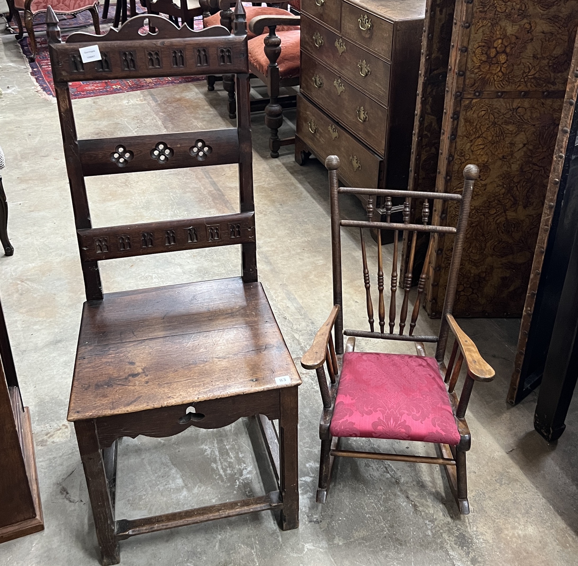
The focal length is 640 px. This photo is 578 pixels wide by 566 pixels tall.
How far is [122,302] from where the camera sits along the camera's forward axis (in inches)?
81.1

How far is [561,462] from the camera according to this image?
2.23 metres

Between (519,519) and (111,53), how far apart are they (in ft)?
6.14

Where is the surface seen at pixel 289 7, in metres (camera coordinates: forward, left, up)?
(5.71, 0.00, 2.47)

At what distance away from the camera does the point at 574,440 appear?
2.32 meters

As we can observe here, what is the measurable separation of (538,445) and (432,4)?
1.75m

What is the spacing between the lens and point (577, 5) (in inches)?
92.1

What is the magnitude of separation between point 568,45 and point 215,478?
205 cm

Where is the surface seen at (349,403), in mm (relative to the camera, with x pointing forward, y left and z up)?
(1936, -183, -366)

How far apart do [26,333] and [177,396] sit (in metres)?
1.48

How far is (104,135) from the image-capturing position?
194 inches

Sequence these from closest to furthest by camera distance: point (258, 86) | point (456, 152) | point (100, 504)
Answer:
point (100, 504)
point (456, 152)
point (258, 86)

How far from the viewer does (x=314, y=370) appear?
2594mm

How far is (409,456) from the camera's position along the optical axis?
1948mm

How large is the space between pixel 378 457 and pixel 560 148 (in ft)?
3.70

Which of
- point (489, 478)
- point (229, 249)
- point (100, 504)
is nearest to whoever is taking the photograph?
point (100, 504)

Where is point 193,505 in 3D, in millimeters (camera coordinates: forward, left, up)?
(2096, 315, -732)

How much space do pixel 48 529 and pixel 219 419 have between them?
756 mm

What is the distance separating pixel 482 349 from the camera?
2.77 meters

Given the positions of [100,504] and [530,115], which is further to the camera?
[530,115]

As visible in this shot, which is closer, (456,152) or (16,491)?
(16,491)

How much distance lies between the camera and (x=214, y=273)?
3.28 meters

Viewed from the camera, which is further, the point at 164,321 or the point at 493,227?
the point at 493,227
